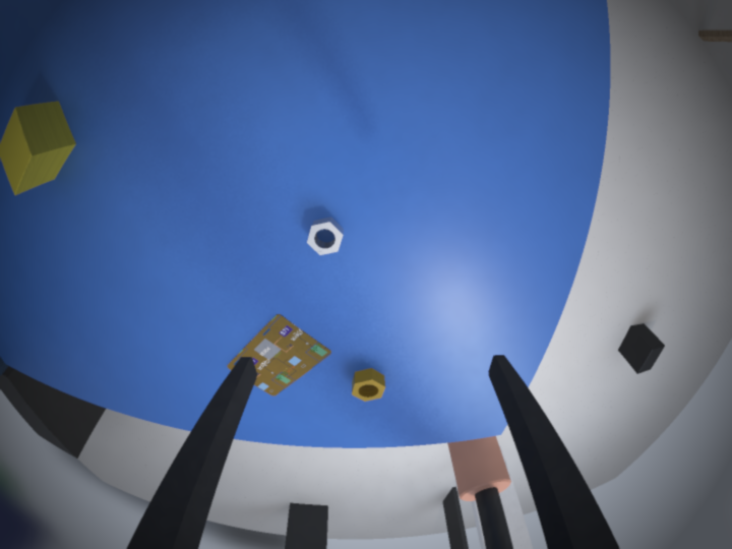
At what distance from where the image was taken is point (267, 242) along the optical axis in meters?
0.185

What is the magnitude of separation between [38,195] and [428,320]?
14.82 inches

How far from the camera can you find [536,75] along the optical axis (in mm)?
134

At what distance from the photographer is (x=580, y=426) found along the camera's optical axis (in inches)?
65.83

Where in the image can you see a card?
(282, 355)

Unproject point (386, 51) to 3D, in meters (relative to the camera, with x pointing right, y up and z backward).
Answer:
(0.011, 0.122, -0.132)

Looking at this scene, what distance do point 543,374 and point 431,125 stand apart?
157.5 cm

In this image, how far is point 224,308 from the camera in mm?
208

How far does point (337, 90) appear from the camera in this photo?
0.143 meters

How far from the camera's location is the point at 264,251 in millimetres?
188

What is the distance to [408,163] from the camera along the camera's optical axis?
163 millimetres

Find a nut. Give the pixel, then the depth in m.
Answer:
(325, 245), 0.181 m

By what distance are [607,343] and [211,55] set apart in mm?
1876

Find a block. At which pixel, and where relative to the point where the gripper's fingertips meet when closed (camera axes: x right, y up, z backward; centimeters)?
(55, 155), offset (-23.3, 12.3, -1.6)

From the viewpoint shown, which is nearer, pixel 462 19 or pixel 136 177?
pixel 462 19

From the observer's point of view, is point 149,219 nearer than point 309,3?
No

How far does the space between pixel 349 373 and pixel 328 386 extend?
0.084 feet

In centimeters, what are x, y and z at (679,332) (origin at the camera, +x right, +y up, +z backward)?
(231.4, -43.1, -129.3)

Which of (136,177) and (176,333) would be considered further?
(176,333)

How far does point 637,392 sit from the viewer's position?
157.9cm
